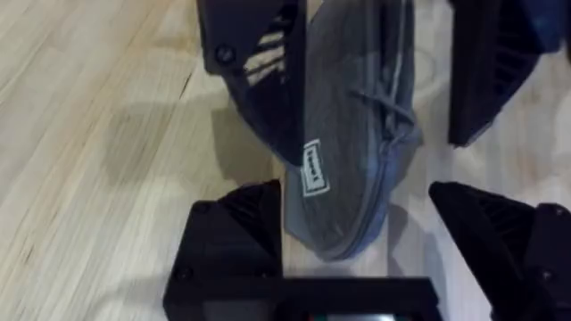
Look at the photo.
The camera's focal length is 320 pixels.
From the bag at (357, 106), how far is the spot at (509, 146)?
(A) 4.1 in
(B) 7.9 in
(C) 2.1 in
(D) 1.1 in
B

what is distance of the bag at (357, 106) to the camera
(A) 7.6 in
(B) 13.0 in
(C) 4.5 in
A

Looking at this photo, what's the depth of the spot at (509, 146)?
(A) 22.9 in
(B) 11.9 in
B

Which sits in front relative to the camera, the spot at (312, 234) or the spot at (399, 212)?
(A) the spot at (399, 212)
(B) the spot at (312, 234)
B

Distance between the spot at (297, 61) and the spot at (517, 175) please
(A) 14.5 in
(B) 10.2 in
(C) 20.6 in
B

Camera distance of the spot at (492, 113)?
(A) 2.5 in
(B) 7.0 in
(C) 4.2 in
B

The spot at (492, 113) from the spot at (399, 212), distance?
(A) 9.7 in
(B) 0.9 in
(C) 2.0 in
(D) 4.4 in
D

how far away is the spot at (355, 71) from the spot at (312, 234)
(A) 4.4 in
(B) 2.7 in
A

